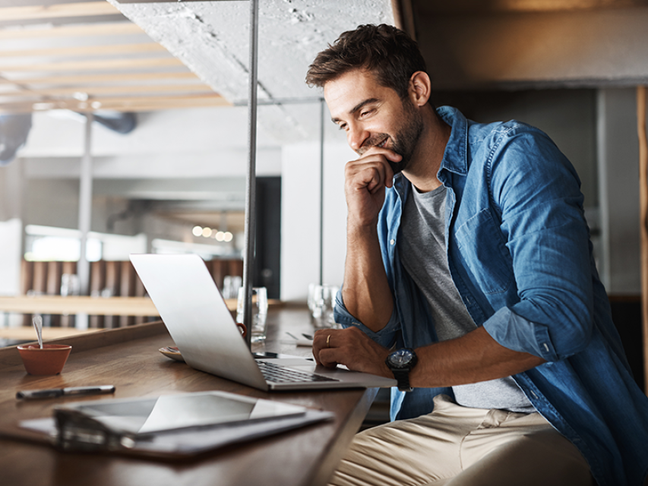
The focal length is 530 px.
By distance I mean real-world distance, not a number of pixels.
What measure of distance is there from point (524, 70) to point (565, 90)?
6.21 feet

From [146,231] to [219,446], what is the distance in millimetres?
10857

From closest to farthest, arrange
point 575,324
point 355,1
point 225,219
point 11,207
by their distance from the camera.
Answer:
1. point 575,324
2. point 355,1
3. point 11,207
4. point 225,219

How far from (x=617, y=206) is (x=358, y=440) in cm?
352

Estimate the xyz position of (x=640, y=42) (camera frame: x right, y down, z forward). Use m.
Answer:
(1.71, -1.08, 2.81)

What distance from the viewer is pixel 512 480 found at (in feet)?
3.00

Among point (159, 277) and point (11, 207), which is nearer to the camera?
point (159, 277)

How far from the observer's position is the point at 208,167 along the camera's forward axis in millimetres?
7043

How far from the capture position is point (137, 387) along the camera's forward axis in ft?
2.85

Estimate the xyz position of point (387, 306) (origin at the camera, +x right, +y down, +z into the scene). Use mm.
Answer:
(161, 162, 1344)

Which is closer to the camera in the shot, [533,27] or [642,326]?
[533,27]

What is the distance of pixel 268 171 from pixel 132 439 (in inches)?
242

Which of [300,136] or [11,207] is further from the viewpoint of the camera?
[11,207]

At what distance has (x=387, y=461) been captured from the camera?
3.85 feet

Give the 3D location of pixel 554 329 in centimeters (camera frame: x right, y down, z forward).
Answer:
(39, 15, 89)

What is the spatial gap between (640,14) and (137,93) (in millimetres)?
3534

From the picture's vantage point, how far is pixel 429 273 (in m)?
1.38

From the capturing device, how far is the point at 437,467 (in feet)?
3.71

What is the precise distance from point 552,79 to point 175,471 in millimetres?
2978

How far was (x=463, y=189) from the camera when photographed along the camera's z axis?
4.06 feet

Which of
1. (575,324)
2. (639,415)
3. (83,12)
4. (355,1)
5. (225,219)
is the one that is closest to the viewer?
(575,324)

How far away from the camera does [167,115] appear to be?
5958 millimetres

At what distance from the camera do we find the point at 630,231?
393 cm
